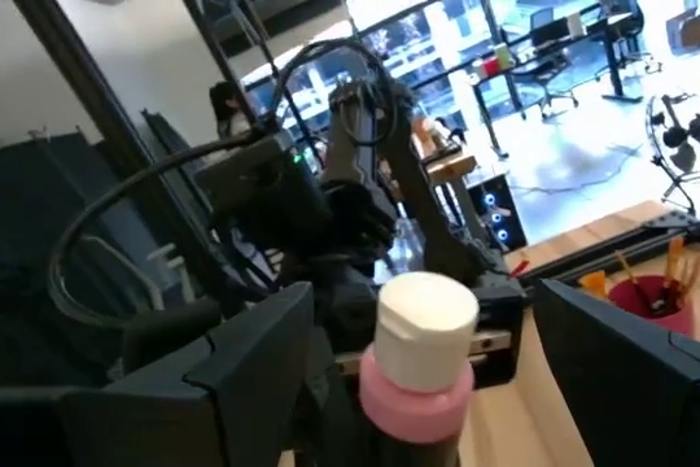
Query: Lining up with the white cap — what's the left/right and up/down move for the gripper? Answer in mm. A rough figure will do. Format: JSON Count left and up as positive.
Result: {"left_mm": 2, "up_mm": -1}
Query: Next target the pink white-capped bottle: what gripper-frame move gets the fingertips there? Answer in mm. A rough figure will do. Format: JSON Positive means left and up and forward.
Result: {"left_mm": 5, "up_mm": -14, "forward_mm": -10}
